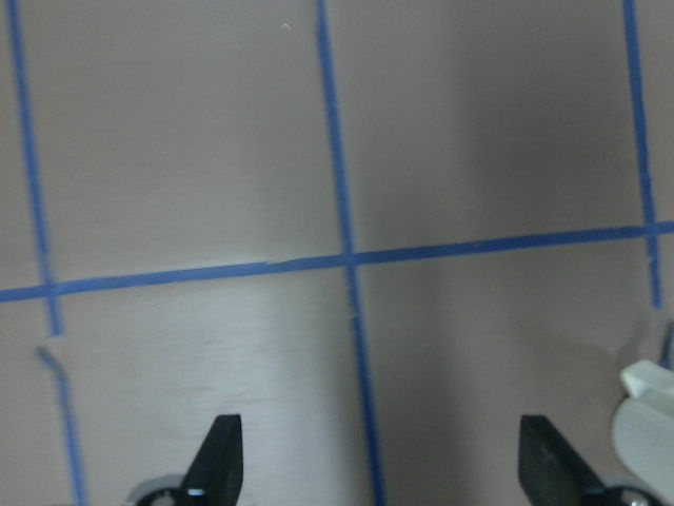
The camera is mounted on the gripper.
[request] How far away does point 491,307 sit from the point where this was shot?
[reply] 390 mm
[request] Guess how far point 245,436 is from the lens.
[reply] 391 mm
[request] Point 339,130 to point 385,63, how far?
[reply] 63 mm
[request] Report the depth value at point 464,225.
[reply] 388 mm
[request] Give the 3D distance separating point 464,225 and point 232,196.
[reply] 186 mm
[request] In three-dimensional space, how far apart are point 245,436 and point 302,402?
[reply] 53 mm
